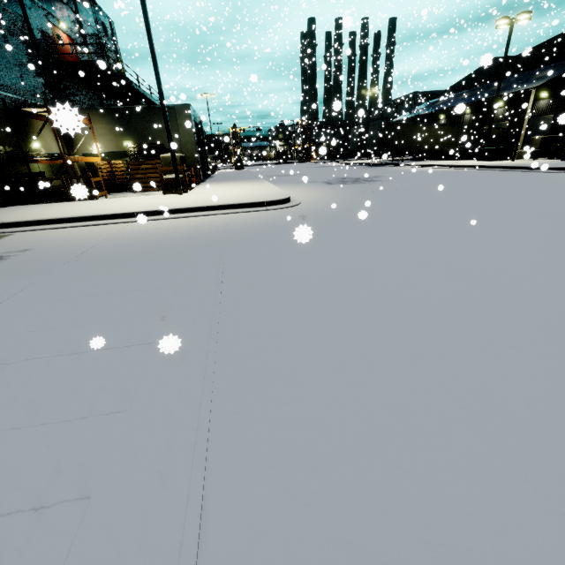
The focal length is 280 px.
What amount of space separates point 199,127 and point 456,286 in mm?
27571

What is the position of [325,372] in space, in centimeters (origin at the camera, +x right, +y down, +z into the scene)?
(34, 72, 226)

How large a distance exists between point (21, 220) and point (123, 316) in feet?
28.3

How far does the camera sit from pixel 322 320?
298cm

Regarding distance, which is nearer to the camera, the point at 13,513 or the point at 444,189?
the point at 13,513

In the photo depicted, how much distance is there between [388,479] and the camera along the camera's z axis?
1.51 meters

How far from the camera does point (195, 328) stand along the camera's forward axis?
2982 mm

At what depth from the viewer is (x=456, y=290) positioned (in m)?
3.42

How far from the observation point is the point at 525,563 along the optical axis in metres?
1.18

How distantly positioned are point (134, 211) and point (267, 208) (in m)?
4.35

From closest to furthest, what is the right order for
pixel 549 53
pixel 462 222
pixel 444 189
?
1. pixel 462 222
2. pixel 444 189
3. pixel 549 53

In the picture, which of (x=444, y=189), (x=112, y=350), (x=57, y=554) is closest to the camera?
(x=57, y=554)

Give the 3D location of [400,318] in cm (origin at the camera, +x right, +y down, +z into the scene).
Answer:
(122, 37, 293)

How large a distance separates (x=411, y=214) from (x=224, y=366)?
697 centimetres

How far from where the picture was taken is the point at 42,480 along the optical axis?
161cm

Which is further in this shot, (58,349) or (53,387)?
(58,349)

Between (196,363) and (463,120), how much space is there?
161 ft

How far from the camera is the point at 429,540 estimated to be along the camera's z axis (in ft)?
4.15

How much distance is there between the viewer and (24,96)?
15.1 meters

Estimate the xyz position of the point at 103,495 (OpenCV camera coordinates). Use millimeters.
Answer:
(-957, 1142, 1513)

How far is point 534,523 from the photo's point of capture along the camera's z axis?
1301 mm

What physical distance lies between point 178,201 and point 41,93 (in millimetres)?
13987

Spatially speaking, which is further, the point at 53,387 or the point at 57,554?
the point at 53,387
